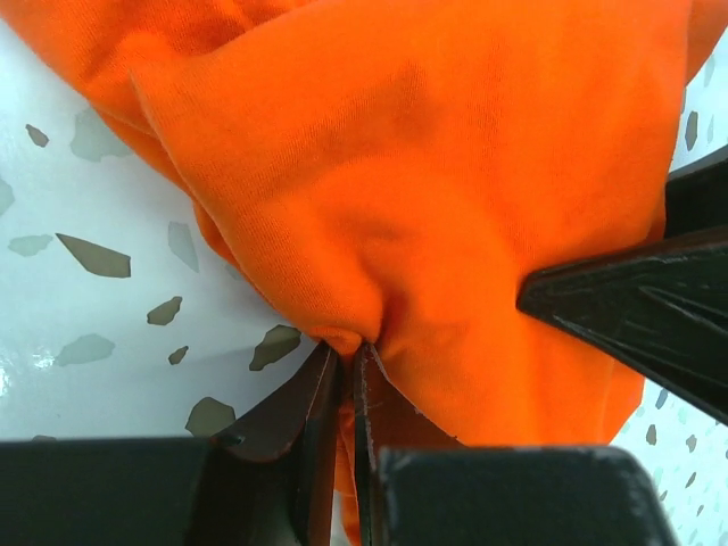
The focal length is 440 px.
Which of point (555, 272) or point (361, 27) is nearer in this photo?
point (361, 27)

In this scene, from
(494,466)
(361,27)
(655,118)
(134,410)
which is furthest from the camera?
(655,118)

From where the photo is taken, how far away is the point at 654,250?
124mm

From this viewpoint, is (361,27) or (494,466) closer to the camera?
(494,466)

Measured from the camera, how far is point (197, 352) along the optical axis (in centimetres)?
13.1

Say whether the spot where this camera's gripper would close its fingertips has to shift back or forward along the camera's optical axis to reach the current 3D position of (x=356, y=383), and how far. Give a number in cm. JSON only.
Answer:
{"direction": "back", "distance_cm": 4.6}

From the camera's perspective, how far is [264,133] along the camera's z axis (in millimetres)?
100

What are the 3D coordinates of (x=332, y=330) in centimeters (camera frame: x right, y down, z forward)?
(-1.0, 1.5, 12.1)

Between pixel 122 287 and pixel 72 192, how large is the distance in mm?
26

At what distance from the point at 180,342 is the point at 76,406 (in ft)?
0.099

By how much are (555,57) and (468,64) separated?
3.1cm

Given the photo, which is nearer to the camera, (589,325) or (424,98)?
(424,98)

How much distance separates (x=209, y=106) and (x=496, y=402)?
123 millimetres

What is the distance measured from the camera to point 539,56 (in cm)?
11.6

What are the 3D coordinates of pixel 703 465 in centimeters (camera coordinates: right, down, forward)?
(25.6, 14.6, 33.8)

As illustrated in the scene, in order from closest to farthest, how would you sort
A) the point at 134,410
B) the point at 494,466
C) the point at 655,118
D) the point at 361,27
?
the point at 494,466 → the point at 361,27 → the point at 134,410 → the point at 655,118

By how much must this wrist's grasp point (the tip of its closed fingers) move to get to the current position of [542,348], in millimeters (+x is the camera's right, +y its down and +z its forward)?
(70, 2, 12)

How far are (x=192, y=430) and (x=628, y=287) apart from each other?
137 mm

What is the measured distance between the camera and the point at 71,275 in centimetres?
11.1

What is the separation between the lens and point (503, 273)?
0.139 meters

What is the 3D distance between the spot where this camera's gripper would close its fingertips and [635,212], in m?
0.110

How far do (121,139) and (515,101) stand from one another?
102 millimetres

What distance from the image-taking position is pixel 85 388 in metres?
0.118

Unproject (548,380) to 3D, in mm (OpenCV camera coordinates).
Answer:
(66, 39, 165)

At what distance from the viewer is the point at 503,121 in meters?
0.118

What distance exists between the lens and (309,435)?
75 millimetres

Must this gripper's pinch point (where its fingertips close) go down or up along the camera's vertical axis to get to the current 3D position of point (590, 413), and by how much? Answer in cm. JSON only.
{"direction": "down", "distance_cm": 2.7}
